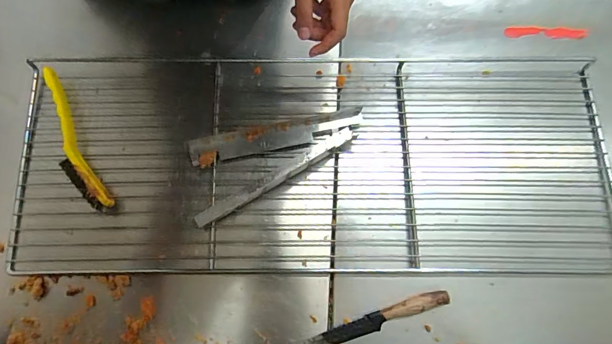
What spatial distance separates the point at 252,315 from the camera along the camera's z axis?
1.616ft

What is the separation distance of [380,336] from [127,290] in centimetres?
33.0

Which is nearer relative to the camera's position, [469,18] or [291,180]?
[291,180]

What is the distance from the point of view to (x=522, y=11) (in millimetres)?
616

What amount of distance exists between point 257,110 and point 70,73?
28.1 cm

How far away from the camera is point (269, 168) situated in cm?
53.9

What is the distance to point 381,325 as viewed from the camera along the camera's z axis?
491 millimetres

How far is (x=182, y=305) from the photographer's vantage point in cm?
49.0

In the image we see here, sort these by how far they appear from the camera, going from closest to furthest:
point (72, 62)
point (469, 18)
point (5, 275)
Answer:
point (5, 275)
point (72, 62)
point (469, 18)

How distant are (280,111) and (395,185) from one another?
0.20 m

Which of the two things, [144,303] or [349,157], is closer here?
[144,303]

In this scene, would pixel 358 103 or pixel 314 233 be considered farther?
pixel 358 103

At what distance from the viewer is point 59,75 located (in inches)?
21.52

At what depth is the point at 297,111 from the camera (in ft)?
1.84

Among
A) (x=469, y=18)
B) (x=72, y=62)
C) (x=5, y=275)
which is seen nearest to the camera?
(x=5, y=275)

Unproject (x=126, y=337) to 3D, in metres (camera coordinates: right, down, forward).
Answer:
(-0.225, 0.208, 0.470)

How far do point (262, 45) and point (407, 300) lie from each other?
422 millimetres

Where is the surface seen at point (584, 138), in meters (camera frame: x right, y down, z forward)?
(0.402, -0.048, 0.586)

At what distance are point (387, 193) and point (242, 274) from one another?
0.23 meters

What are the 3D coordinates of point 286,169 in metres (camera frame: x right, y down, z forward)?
(-0.027, -0.004, 0.539)

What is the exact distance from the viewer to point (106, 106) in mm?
568

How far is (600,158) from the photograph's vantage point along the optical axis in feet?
1.85

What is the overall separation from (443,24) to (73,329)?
67.8 cm
